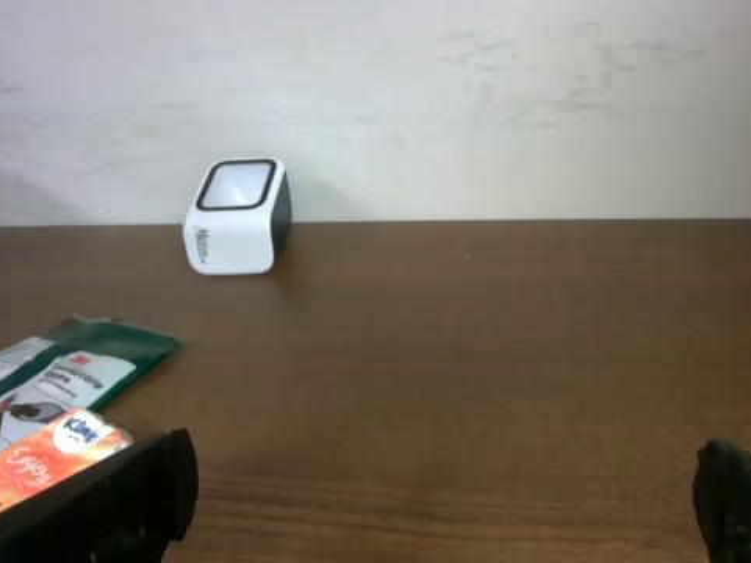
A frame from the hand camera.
Want the packet at (77,440) farther from the image centre? Push it from which side, right or left? right
Sliding the mint wipes pack at (69,368) straight sideways out of the frame, which way is the longer trip, right or left? right
Which side edge of the image is the mint wipes pack at (69,368) not close to, left or right? right
